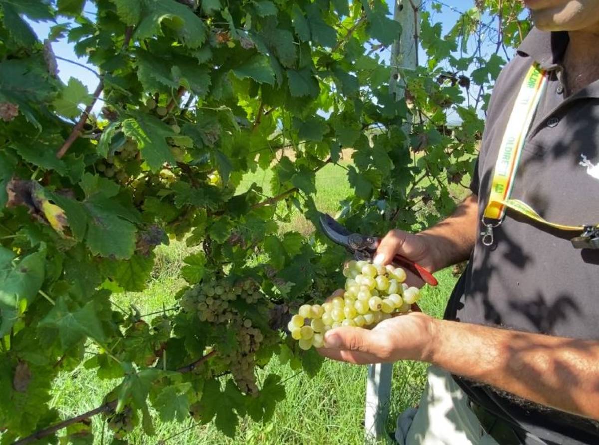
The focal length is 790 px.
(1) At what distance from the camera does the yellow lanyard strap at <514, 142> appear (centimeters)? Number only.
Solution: 107.9
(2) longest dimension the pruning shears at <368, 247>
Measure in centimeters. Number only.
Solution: 19.1
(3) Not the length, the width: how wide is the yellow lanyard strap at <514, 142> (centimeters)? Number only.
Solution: 2.9
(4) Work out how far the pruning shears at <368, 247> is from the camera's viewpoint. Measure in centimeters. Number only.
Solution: 114.0
